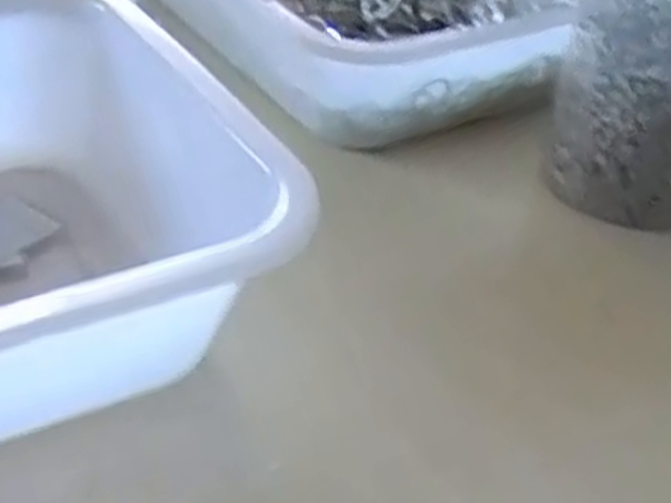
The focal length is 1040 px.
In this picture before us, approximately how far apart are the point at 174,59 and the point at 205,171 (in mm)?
55

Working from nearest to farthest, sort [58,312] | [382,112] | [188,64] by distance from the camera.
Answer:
[58,312]
[188,64]
[382,112]

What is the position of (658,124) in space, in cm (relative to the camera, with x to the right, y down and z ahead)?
(15.4, -6.0, 49.4)

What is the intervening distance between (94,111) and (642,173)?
0.894 feet

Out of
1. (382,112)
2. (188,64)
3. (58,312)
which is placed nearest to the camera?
(58,312)

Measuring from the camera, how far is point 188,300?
344 mm

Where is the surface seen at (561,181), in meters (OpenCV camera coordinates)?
(0.117, -0.036, 0.537)

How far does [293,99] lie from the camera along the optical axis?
0.563 meters

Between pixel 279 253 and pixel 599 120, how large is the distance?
0.223m

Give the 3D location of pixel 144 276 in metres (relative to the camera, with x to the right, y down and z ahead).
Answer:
(-0.061, 0.008, 0.333)

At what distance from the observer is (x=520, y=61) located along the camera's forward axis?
54.9cm

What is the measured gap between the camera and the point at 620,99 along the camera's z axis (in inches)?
19.53

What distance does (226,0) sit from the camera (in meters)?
0.582

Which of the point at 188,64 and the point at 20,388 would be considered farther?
the point at 188,64

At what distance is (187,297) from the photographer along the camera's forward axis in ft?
1.125

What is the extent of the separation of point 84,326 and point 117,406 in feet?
0.260

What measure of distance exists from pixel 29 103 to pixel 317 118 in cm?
14.8

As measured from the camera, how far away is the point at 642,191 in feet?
1.726

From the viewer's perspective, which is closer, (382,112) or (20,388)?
(20,388)

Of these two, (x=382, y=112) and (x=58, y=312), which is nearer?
(x=58, y=312)

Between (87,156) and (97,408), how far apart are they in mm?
163

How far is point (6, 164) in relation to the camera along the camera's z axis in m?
0.513

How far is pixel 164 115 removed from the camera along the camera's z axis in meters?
0.503
